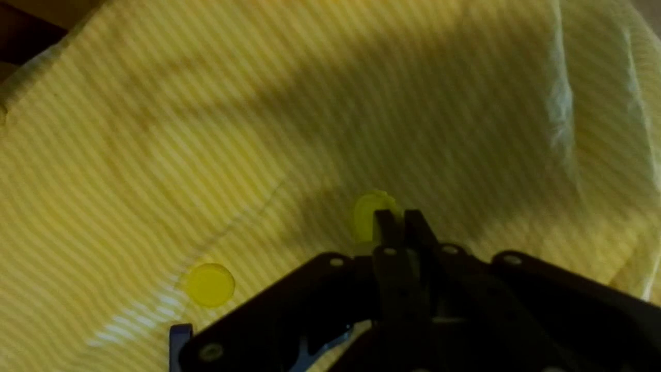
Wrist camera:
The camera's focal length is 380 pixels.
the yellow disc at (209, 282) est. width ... 3.3 centimeters
